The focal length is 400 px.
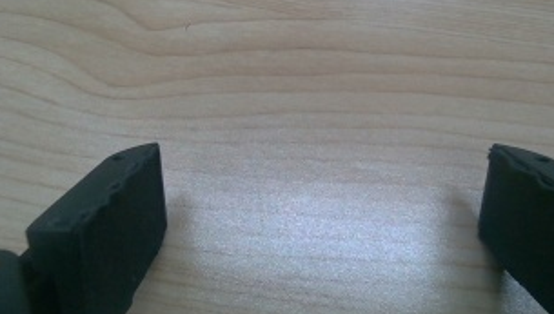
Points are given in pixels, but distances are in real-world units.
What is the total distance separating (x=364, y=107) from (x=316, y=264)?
5.0 centimetres

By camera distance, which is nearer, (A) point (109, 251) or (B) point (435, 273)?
(A) point (109, 251)

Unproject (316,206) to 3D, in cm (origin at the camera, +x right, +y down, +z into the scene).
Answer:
(1.1, 1.3, 11.0)

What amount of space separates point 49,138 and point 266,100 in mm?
66

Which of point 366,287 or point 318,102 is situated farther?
point 318,102

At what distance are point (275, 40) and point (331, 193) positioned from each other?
0.057 metres

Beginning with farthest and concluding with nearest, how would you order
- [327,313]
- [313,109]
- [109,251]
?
[313,109] → [327,313] → [109,251]

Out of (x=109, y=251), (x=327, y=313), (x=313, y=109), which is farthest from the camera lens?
(x=313, y=109)

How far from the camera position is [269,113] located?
122mm

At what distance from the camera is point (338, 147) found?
117 mm

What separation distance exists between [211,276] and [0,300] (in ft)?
0.176

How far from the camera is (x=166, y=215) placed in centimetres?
10.6

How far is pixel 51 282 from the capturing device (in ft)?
0.204

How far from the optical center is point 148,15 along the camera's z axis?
14.0 cm

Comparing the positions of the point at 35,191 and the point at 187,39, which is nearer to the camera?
the point at 35,191

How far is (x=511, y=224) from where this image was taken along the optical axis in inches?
3.13

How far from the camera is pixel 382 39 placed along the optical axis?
0.133m

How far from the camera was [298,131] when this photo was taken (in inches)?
4.71

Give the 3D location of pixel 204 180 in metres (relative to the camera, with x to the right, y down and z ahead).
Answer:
(-0.021, 0.007, 0.113)

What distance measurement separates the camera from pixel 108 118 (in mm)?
122

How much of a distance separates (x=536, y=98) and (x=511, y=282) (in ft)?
0.197

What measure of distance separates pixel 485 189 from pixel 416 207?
24 millimetres

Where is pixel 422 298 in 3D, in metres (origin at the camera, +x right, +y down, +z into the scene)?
(0.036, 0.035, 0.099)
